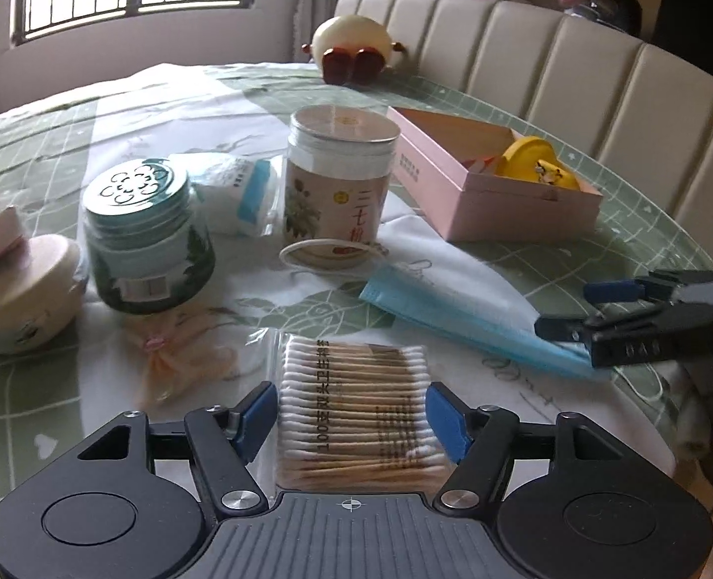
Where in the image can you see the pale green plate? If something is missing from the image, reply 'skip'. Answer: skip
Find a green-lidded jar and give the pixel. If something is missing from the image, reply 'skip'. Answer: [145, 243]
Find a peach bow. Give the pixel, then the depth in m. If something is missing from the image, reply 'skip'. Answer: [175, 357], 0.182 m
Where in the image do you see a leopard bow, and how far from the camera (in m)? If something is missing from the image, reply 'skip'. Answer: skip
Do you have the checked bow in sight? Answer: no
